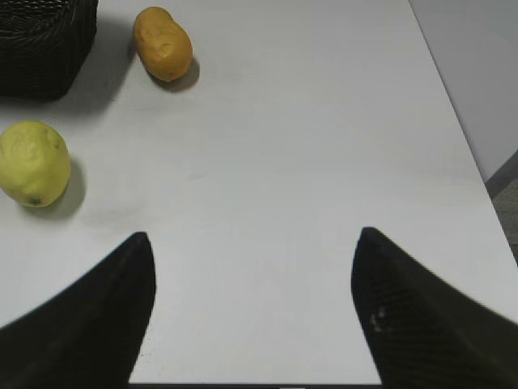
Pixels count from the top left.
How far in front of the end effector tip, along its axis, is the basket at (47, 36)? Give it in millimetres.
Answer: 344mm
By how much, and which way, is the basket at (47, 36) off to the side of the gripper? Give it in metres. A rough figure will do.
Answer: 0.21m left
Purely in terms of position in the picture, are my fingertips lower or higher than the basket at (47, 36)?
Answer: lower
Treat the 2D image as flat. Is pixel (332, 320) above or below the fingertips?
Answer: below
